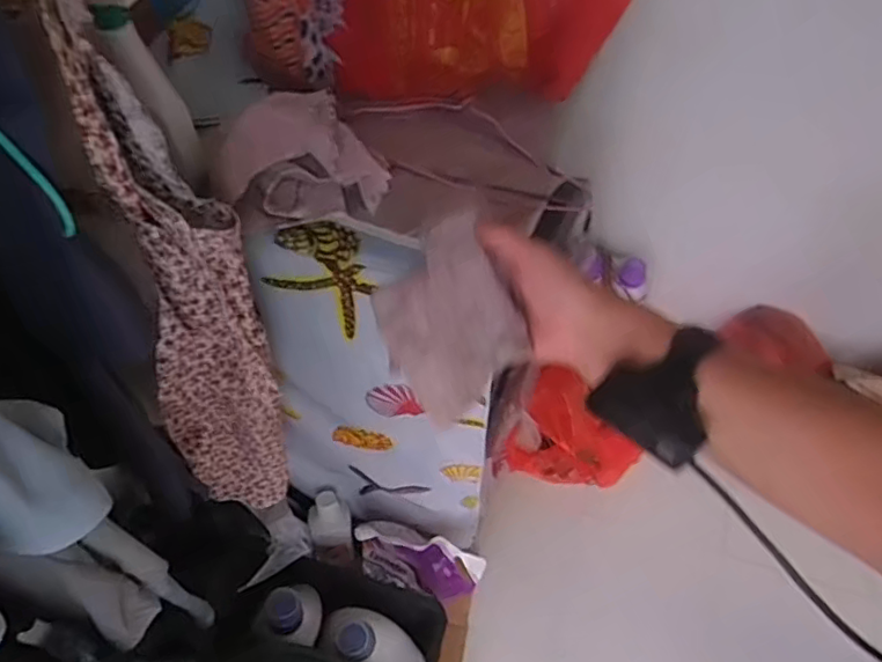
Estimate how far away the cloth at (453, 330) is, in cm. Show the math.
Edge pixels: (470, 211), (442, 424)
Actual span ≈ 16.7 cm
Span in pixels = sqrt((470 - 442)^2 + (424 - 211)^2) = 215 px
Focal length ≈ 670 px
Depth = focal length * actual span / span in pixels = 670 * 16.7 / 215 = 52.0 cm
